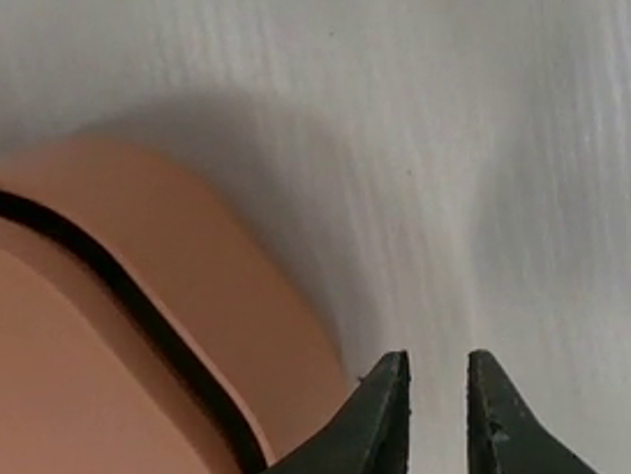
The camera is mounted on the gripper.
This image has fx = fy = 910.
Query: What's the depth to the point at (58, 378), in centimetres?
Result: From where the picture was taken, the point at (58, 378) is about 16.5 centimetres away.
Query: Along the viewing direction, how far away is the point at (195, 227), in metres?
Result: The range from the camera to the point at (195, 227) is 0.180 metres.
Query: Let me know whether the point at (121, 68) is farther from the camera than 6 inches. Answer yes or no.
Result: Yes
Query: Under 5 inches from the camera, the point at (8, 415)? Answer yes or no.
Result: No
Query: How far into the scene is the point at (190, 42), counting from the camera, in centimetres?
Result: Measured from the camera, the point at (190, 42) is 19.0 centimetres away.
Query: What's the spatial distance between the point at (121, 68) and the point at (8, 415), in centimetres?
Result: Going straight from the point at (121, 68) to the point at (8, 415) covers 7.4 centimetres.
